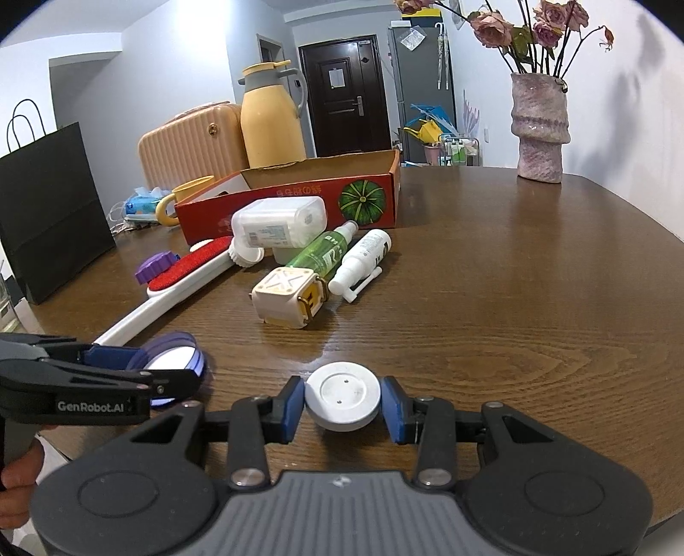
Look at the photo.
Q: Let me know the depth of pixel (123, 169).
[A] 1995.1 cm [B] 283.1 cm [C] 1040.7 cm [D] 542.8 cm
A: [B]
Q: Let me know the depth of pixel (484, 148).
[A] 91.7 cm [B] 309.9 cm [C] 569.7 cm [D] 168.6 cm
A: [D]
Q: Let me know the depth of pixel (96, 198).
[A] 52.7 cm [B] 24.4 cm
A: [A]
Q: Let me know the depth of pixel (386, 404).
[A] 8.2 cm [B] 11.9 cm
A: [B]
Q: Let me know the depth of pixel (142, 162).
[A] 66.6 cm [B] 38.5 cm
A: [A]
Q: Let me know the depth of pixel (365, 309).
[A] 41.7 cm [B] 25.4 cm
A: [B]
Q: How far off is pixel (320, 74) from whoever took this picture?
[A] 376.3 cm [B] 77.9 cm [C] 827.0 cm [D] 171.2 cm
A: [A]
